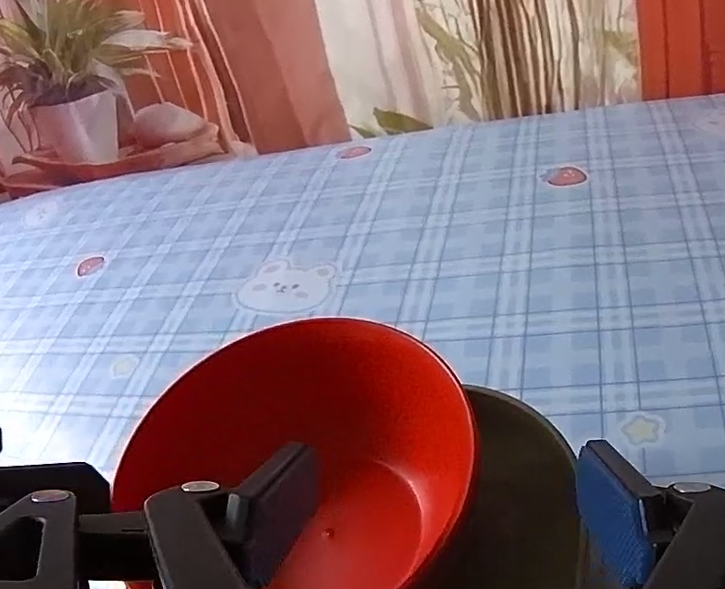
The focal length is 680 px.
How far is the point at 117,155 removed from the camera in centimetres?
77.6

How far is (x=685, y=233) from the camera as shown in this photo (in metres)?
0.357

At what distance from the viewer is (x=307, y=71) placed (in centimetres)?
65.8

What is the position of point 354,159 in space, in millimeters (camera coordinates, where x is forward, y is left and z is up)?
(542, 8, 107)

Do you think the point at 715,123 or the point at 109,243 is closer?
the point at 715,123

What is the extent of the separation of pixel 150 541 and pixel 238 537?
0.014 m

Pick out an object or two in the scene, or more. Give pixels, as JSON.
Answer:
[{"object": "olive plates", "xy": [524, 505]}]

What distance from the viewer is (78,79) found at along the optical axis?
72.2 cm

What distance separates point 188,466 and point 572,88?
0.503 metres

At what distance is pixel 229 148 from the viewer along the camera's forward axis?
0.744 metres

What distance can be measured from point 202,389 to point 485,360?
6.21 inches

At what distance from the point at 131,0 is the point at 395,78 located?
292mm

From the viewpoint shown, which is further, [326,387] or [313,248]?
[313,248]

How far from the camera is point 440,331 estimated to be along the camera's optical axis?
0.350 m

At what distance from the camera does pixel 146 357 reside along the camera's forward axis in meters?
0.404

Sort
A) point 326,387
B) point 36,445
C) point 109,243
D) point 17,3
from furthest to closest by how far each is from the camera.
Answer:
1. point 17,3
2. point 109,243
3. point 36,445
4. point 326,387

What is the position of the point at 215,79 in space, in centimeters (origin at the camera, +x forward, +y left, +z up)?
(69.0, 15.8, 22.3)

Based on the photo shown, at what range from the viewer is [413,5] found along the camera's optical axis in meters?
0.580
